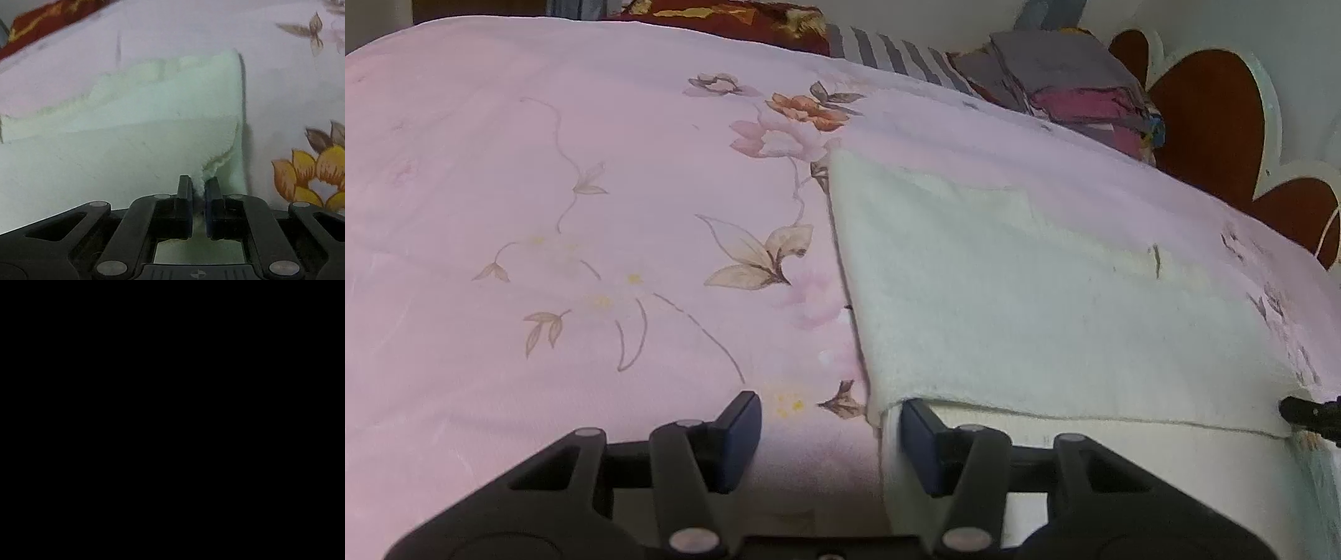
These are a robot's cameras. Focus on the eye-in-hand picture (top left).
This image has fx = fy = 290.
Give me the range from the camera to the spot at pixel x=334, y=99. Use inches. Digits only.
7.4
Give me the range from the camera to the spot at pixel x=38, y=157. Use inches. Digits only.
10.0
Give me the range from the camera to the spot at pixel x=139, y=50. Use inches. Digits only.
12.1
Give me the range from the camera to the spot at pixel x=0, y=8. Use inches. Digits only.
62.8
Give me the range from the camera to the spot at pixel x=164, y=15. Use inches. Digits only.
13.6
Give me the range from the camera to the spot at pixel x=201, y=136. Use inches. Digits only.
7.0
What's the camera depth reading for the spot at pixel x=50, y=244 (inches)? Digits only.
2.6
